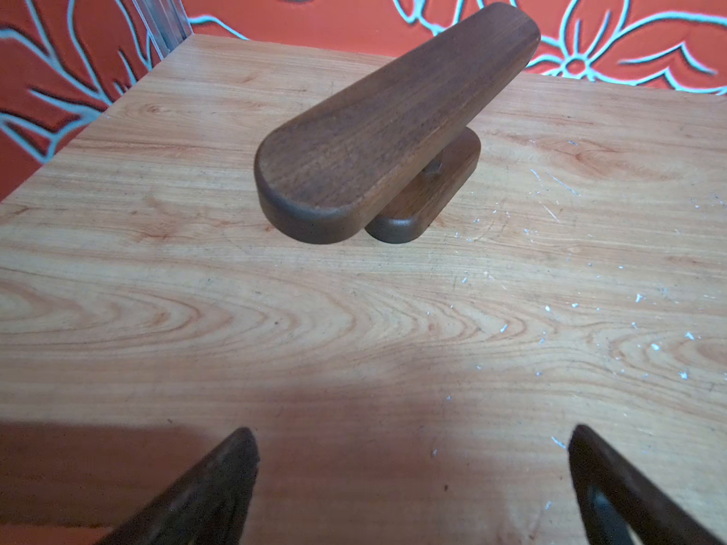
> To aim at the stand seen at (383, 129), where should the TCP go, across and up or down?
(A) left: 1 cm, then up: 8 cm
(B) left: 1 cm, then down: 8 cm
A
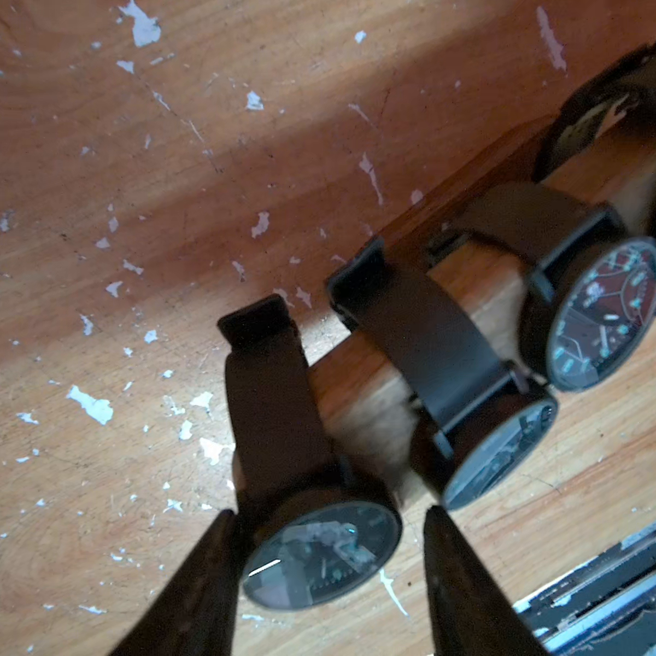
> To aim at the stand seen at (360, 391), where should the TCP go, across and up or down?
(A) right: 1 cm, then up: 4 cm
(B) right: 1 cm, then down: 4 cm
A
